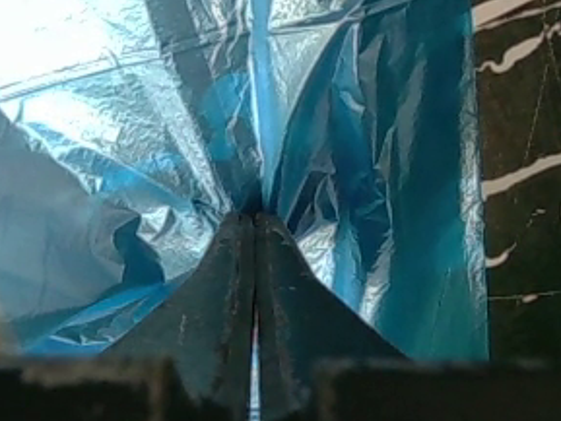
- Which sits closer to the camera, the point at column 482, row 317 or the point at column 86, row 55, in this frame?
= point at column 86, row 55
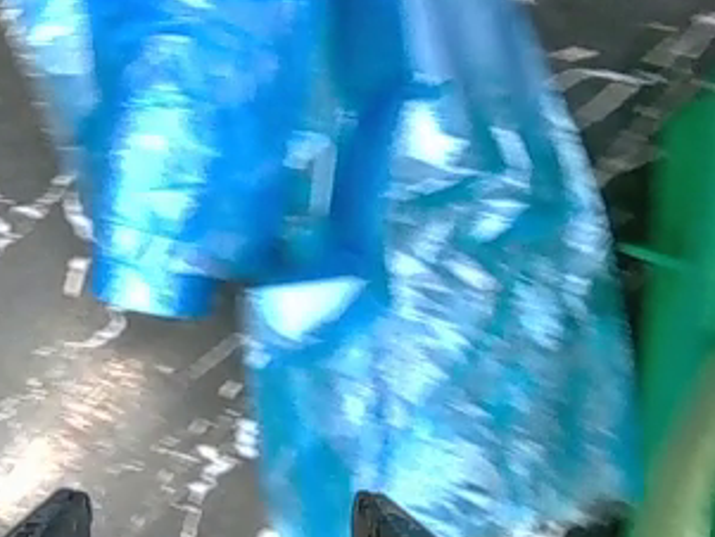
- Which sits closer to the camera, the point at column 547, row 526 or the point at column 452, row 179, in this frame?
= point at column 452, row 179
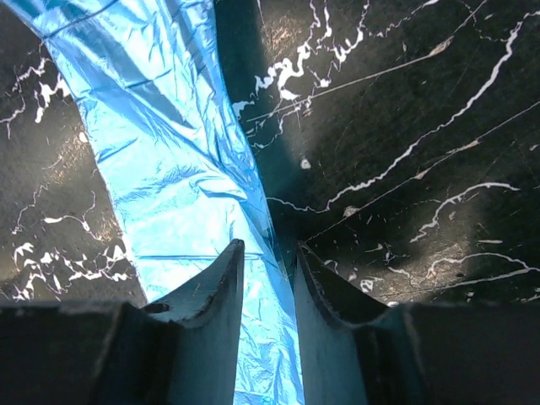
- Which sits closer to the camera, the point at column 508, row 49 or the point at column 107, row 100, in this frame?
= point at column 508, row 49
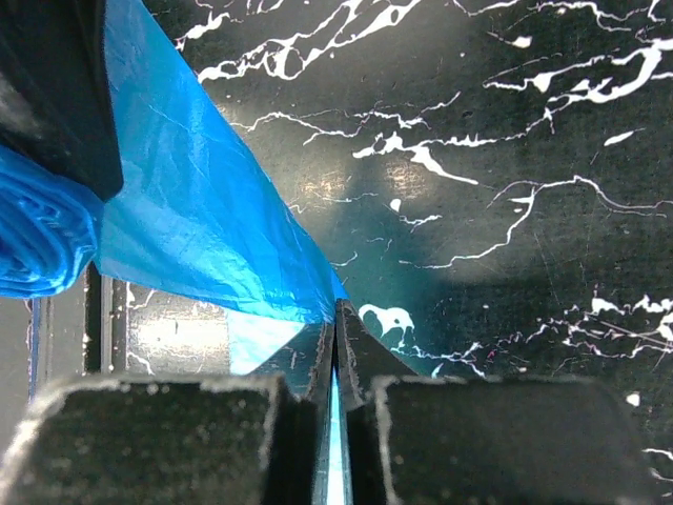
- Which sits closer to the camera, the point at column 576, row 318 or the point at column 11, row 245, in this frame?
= point at column 11, row 245
